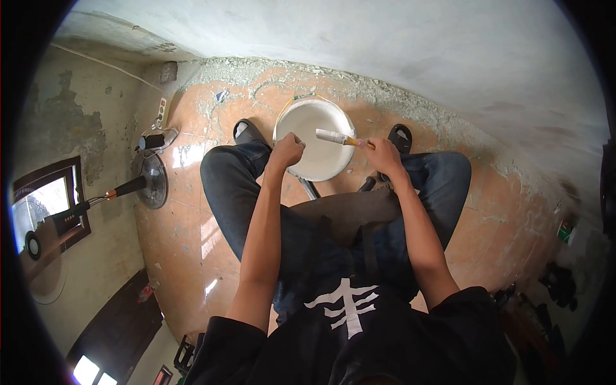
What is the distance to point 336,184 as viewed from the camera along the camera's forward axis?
3.022ft

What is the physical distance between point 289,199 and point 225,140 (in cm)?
43.1

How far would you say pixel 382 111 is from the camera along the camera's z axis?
0.830 m

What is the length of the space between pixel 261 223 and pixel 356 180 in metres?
0.645

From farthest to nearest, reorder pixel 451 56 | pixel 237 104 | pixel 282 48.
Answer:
1. pixel 237 104
2. pixel 282 48
3. pixel 451 56

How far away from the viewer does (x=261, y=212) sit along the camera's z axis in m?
0.360

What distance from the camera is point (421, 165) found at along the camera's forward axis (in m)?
0.518

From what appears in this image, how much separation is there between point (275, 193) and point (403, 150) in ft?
2.196

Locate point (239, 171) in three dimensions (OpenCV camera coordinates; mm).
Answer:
(-158, -37, 389)

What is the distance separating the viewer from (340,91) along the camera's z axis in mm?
807

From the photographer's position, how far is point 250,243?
0.333 metres

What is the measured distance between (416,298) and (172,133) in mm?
1301

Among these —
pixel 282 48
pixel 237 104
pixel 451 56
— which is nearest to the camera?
pixel 451 56

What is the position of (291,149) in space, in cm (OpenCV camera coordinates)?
(-4.9, -8.2, 40.6)

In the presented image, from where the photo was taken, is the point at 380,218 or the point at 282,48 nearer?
the point at 380,218

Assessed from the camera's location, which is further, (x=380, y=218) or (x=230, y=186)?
(x=380, y=218)

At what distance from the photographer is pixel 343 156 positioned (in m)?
0.716

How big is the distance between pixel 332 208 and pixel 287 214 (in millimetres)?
110

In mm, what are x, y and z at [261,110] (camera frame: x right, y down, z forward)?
(-248, -365, 834)

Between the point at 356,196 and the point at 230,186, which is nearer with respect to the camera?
the point at 230,186

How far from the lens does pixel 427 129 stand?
0.838 meters

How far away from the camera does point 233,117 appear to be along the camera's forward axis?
84.1 cm

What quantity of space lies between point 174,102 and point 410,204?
1.202 metres
